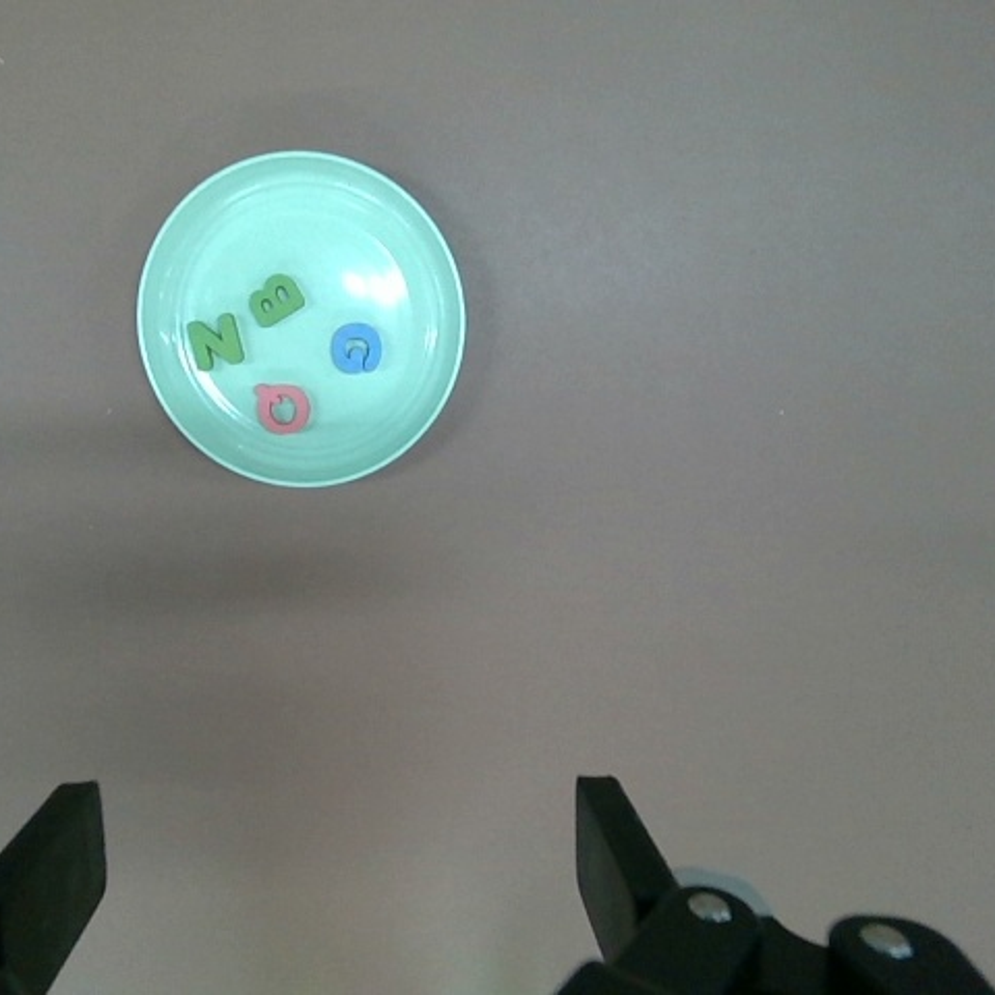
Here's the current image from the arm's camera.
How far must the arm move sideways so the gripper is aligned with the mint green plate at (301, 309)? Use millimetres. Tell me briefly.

For the mint green plate: 43 mm left.

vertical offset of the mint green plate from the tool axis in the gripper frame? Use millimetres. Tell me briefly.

The mint green plate is 139 mm up.

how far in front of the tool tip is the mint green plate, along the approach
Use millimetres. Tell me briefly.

Approximately 356 mm.

